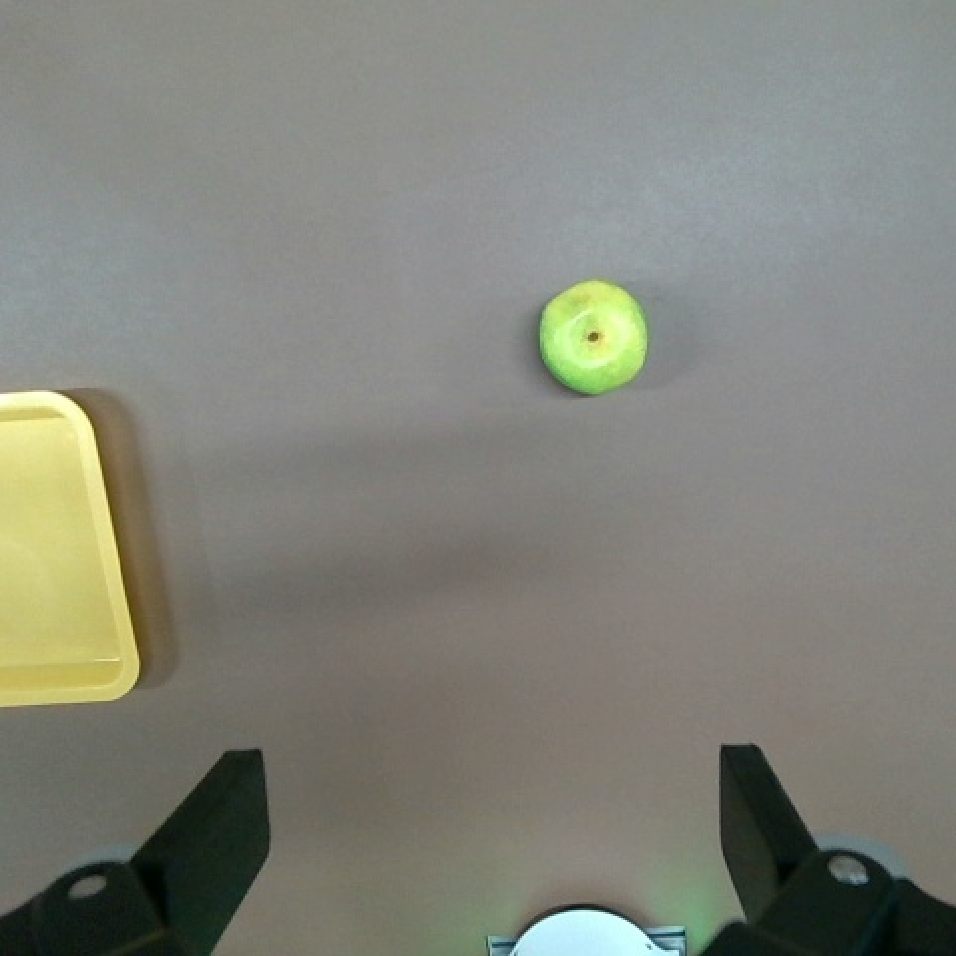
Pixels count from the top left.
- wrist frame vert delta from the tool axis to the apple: 118 mm up
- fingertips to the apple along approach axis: 381 mm
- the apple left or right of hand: Right
